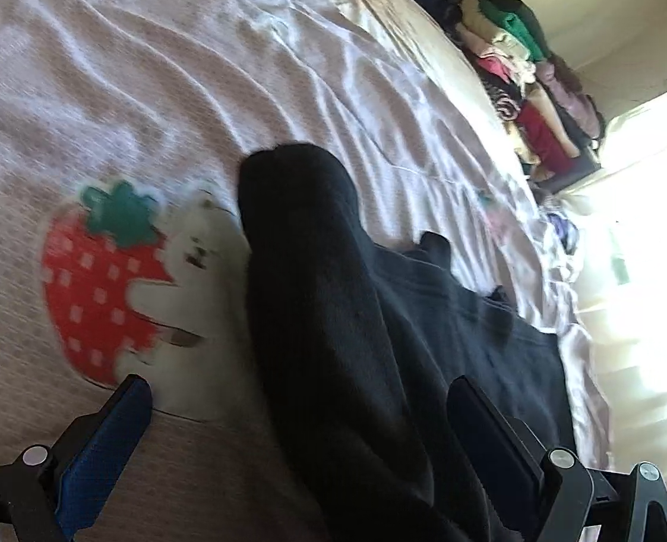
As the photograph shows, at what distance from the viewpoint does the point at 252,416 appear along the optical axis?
123mm

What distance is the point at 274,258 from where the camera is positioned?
0.370 ft

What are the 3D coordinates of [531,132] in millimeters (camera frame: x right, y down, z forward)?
(980, -670, 1509)

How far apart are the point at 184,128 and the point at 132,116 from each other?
25mm

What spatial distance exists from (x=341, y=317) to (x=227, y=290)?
4.8 cm

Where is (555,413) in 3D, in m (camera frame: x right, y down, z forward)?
(0.242, 0.149, 0.319)

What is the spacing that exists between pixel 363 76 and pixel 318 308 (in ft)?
0.81

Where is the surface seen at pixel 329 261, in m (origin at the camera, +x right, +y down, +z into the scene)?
(-0.001, -0.003, 0.113)

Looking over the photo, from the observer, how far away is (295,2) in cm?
29.6

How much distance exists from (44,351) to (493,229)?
0.43 m

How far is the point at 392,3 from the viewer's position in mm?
846

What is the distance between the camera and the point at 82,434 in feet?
0.21

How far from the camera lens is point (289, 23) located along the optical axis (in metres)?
0.24

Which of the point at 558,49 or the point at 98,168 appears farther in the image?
the point at 558,49

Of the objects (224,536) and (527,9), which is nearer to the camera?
(224,536)

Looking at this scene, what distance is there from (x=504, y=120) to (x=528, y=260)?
1.31 m

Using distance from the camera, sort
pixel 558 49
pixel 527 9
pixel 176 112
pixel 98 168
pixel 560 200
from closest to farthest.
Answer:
pixel 98 168, pixel 176 112, pixel 527 9, pixel 560 200, pixel 558 49

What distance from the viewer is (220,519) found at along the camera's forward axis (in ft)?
0.32

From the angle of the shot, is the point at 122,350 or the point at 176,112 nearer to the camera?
the point at 122,350

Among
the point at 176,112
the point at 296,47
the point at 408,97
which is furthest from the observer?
the point at 408,97

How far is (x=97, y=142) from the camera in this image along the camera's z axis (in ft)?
0.38

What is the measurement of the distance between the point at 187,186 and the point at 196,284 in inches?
1.62

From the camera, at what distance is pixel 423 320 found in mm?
180
